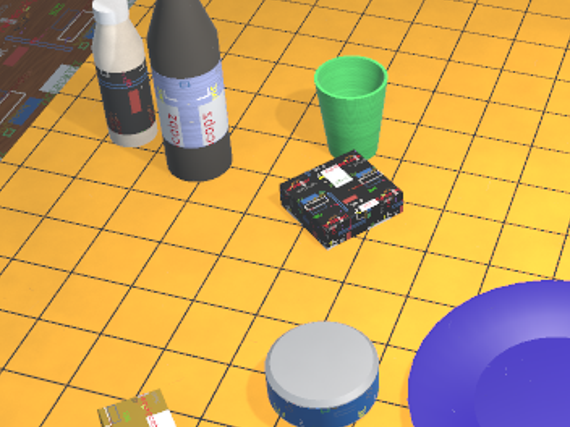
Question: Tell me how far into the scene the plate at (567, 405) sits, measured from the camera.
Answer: 908 mm

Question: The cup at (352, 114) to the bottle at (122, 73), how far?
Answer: 208 mm

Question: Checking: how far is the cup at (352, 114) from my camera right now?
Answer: 1090 mm

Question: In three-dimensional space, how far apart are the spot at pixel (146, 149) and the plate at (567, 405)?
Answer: 475 mm

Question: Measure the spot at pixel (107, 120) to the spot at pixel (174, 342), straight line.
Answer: 270 mm

